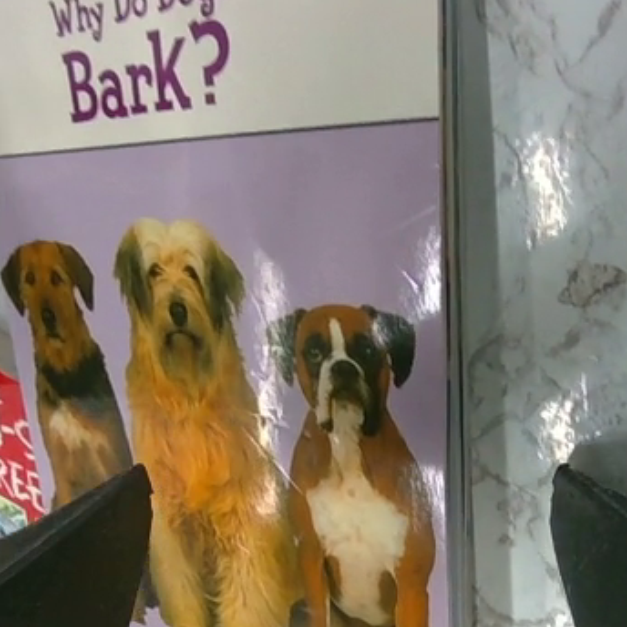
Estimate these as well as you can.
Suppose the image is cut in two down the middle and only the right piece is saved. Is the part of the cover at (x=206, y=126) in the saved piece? No
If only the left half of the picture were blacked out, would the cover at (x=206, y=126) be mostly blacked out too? Yes
